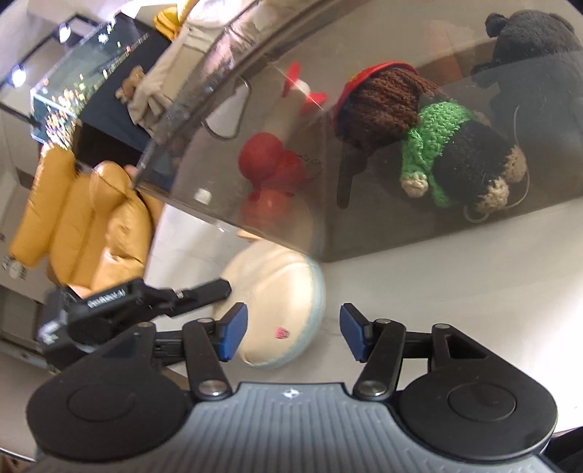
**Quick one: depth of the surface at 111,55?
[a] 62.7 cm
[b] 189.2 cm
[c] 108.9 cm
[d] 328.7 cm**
c

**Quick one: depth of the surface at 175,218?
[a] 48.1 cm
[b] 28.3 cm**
a

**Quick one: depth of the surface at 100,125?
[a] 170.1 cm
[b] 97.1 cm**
b

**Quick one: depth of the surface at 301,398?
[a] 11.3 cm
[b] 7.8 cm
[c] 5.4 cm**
c

